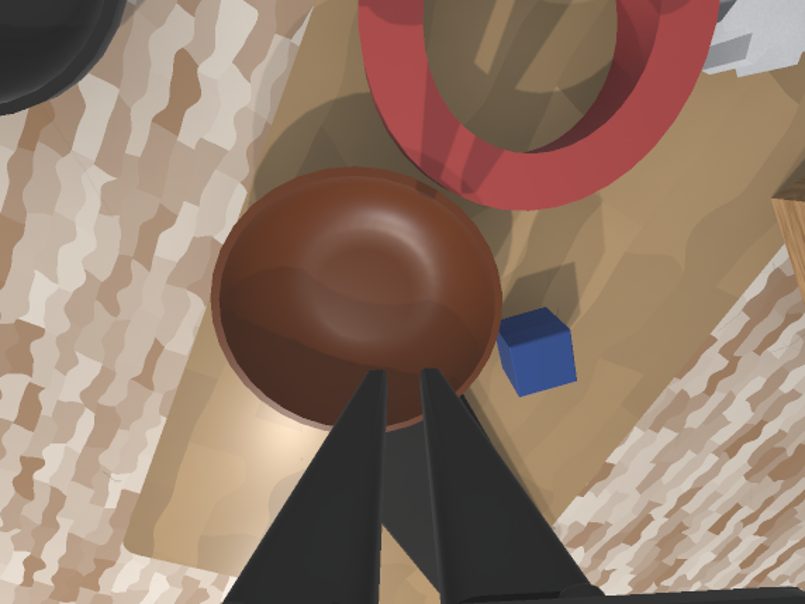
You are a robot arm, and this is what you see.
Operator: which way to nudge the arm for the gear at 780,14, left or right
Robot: Right.
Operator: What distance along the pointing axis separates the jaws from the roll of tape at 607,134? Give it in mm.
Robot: About 54 millimeters.
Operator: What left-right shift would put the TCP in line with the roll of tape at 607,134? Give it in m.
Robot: Right: 0.072 meters.
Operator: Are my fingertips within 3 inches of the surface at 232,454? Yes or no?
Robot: No.
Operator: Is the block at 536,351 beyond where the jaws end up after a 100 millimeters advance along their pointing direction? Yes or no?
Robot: No.
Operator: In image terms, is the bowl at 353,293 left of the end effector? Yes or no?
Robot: Yes.
